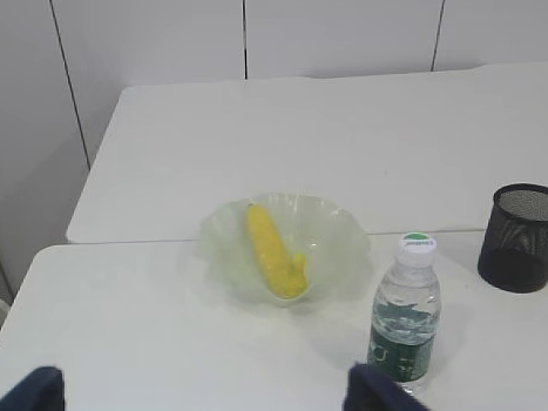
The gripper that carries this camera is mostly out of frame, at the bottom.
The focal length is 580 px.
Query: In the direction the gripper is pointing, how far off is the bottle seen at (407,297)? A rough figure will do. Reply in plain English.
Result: About 15 inches.
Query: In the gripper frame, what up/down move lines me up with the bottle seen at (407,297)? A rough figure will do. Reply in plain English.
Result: Move 6 inches down.
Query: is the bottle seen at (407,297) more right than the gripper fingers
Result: Yes.
